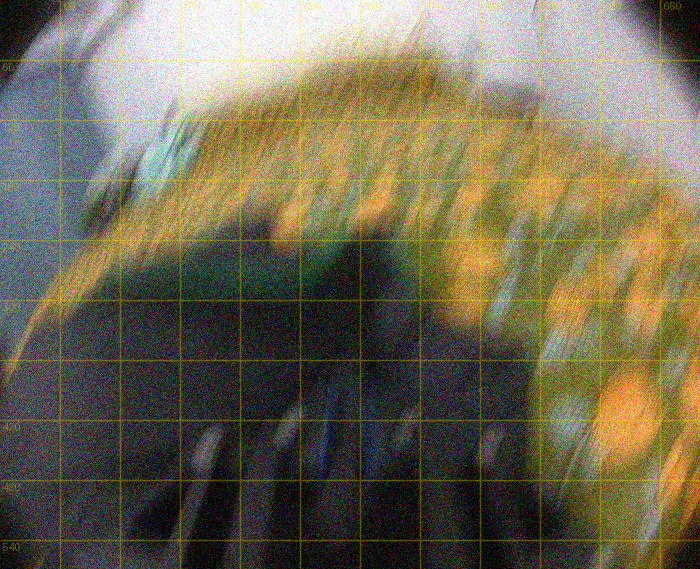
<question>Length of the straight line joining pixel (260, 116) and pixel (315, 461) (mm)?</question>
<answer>1364</answer>
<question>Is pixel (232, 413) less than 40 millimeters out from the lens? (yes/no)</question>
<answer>No.</answer>
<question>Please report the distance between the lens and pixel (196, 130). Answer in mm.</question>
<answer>1153</answer>
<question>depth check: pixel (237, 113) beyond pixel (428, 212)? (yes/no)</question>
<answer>Yes.</answer>
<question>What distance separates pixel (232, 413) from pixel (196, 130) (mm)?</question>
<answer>1705</answer>
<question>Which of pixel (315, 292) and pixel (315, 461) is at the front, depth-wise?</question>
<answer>pixel (315, 461)</answer>
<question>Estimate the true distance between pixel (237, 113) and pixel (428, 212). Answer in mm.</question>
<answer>1444</answer>
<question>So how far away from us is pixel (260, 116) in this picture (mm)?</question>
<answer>996</answer>
